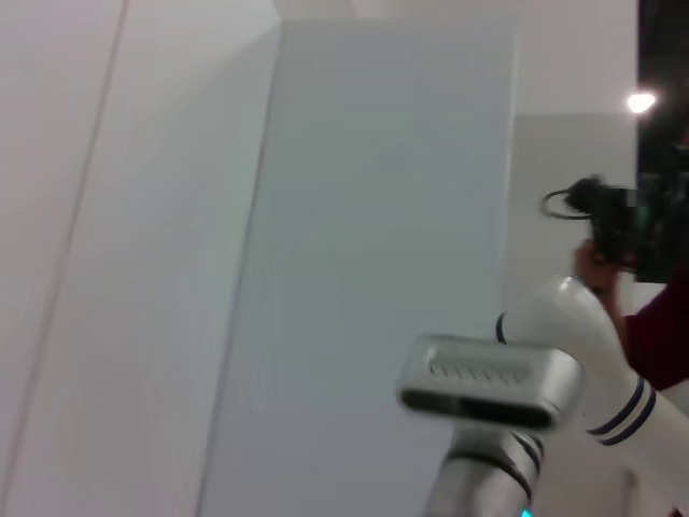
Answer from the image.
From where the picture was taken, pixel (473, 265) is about 0.957 metres away.
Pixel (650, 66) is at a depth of 5.030 metres.
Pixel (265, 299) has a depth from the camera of 0.988 metres.
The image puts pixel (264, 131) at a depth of 1.069 metres.
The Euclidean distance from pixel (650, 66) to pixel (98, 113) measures 5.265 metres.
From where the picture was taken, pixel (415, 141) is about 1.023 metres away.
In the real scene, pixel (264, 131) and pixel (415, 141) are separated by 0.245 metres, point to point.
